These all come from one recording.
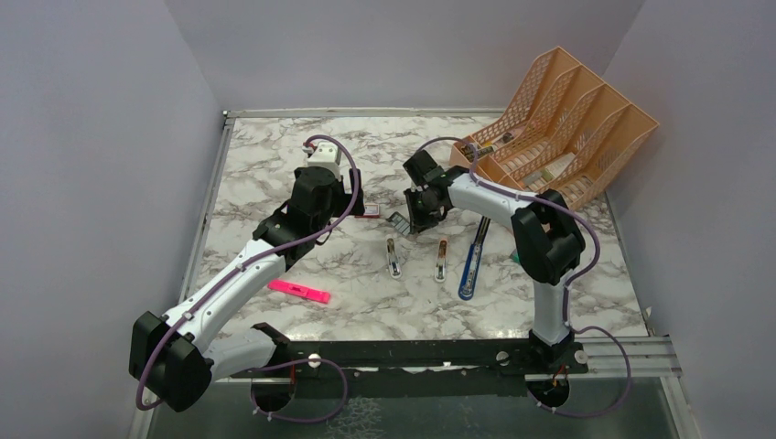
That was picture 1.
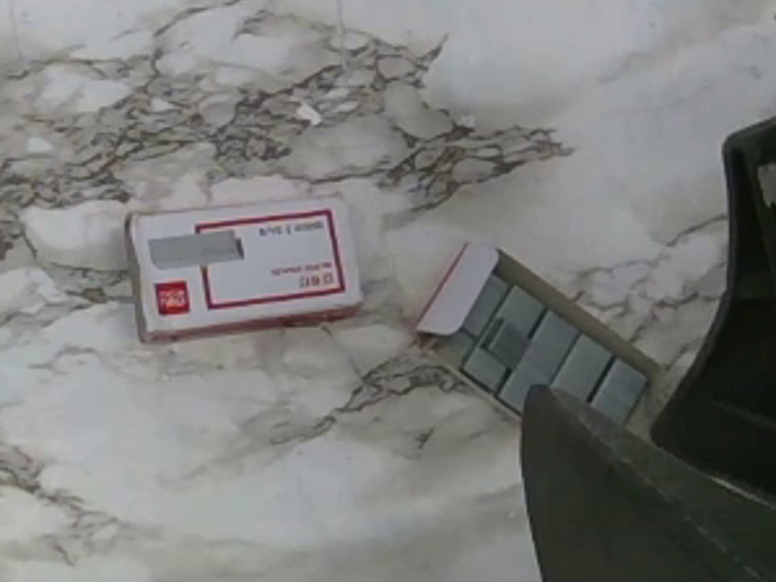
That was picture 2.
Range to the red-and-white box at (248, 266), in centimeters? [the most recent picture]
34.3 cm
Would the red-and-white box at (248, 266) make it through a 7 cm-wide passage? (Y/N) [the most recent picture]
Y
